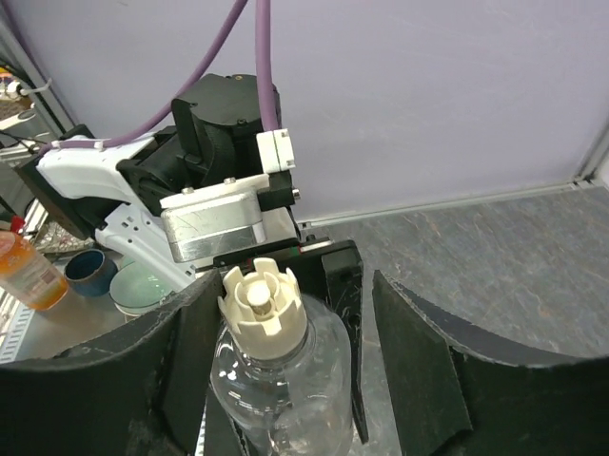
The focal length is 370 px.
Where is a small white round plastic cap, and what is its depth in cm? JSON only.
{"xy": [261, 308], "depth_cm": 13.9}
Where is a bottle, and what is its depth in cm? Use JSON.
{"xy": [282, 360], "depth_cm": 14.8}
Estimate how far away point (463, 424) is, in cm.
6.6
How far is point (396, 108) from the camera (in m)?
0.678
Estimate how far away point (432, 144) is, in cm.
74.8
